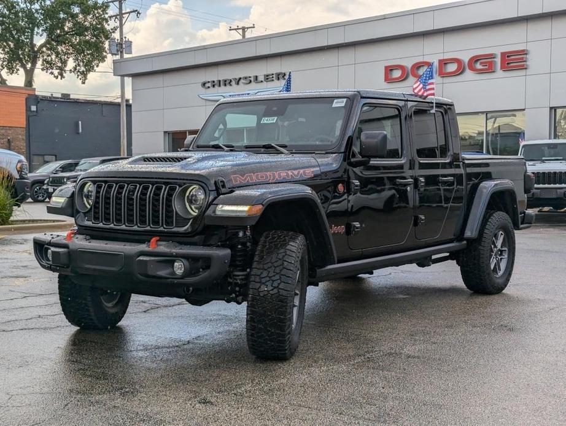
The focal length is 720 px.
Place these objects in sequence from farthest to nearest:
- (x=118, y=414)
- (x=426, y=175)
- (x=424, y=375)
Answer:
(x=426, y=175)
(x=424, y=375)
(x=118, y=414)

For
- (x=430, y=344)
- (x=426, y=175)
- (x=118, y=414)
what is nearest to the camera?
(x=118, y=414)

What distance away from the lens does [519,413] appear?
4008 mm

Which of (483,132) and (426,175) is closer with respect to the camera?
(426,175)

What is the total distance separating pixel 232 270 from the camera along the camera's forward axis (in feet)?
16.1

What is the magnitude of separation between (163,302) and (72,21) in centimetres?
4903

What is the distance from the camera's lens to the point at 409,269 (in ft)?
31.8

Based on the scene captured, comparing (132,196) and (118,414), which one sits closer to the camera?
(118,414)

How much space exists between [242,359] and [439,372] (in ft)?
4.47

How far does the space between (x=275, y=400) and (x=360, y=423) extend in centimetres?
59

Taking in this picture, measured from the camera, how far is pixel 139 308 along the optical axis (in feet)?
22.7

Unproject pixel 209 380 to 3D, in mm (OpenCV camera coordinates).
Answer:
(-469, 1070, 4586)

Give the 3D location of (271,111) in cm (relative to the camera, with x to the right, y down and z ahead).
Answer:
(-10, -89, 630)

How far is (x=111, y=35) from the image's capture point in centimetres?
5353

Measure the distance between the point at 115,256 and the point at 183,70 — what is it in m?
29.9

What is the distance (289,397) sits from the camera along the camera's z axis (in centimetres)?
424

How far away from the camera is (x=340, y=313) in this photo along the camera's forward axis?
265 inches

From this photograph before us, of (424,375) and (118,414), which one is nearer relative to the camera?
(118,414)

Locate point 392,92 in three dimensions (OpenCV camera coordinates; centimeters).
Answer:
(103, -113, 671)

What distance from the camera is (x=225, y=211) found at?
15.0 ft

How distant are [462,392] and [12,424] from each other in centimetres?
258

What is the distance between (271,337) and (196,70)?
29436 millimetres

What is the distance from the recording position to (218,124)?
21.7 ft
